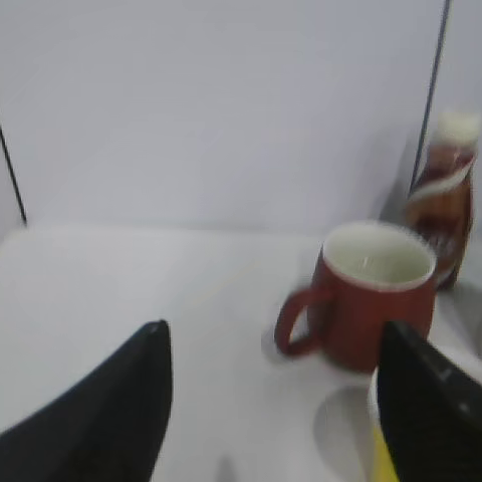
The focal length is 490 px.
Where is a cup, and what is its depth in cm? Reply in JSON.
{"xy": [359, 296], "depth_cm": 37.9}
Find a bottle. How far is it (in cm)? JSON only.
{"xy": [438, 211], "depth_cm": 49.0}
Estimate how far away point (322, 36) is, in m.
0.54
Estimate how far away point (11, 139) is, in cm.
60.3
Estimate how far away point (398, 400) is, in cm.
10.4
